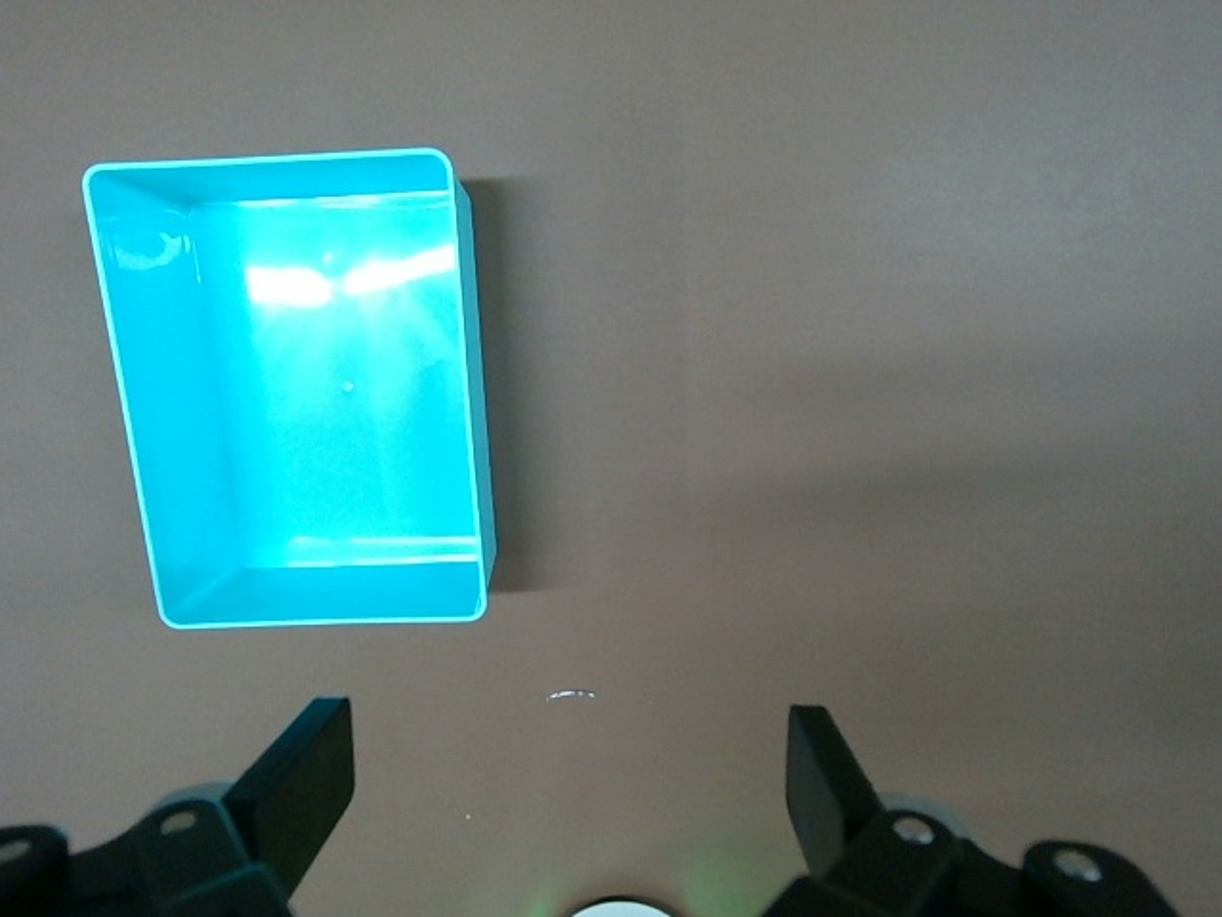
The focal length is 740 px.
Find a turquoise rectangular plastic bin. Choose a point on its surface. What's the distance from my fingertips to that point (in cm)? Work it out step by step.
Where the fingertips would meet: pixel (570, 746), depth ≈ 16.4 cm
Turquoise rectangular plastic bin: pixel (291, 295), depth ≈ 58.6 cm
Forward = object depth - fingertip depth = 58.6 - 16.4 = 42.2 cm
Right of the fingertips ≈ -24.9 cm
Down from the fingertips ≈ -19.9 cm
Straight-line distance = √(forward² + right² + down²) = √(42.2² + (-24.9)² + (-19.9)²) = 52.9 cm
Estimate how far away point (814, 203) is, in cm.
56.9
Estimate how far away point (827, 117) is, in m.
0.556
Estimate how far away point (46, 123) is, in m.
0.560
